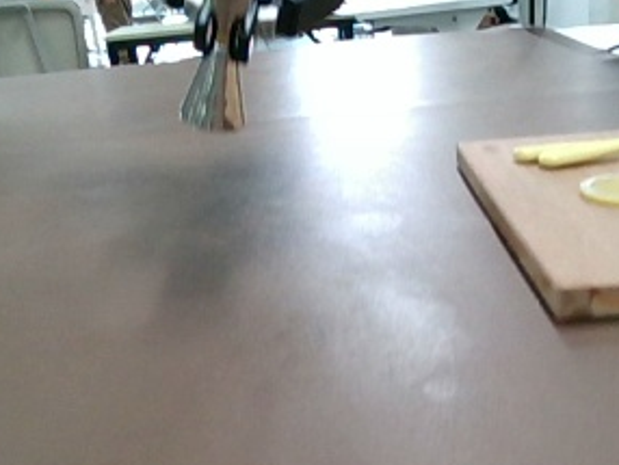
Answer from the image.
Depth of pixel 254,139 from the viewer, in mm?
About 891 mm.
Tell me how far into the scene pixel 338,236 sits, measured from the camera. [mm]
The depth is 549 mm.
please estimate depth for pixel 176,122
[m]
Looks like 1.040 m.
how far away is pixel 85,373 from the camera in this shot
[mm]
391 mm or so.
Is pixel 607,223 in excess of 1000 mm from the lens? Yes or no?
no
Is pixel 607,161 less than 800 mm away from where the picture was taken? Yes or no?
yes
